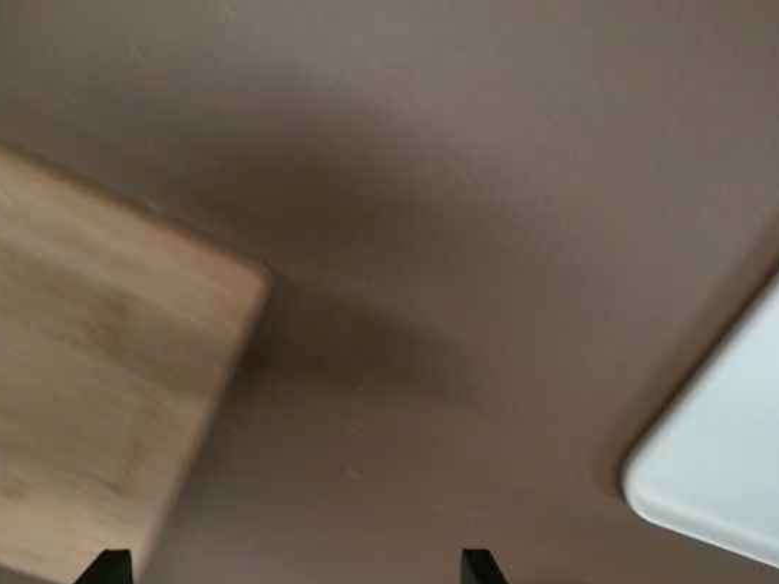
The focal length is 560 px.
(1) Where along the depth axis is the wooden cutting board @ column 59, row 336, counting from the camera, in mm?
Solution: 262mm
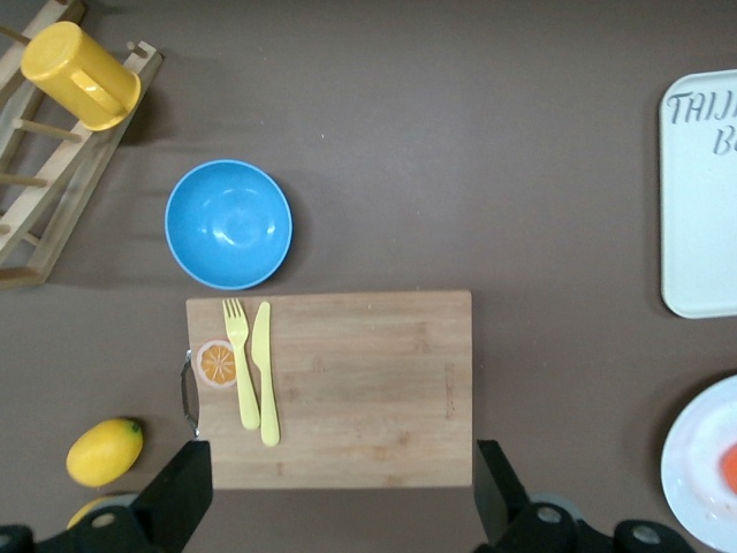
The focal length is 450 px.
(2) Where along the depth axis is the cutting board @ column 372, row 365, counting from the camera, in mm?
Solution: 517mm
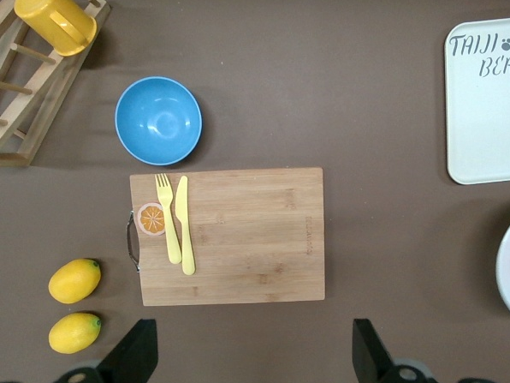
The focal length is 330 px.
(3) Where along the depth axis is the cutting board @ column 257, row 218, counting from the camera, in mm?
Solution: 572mm
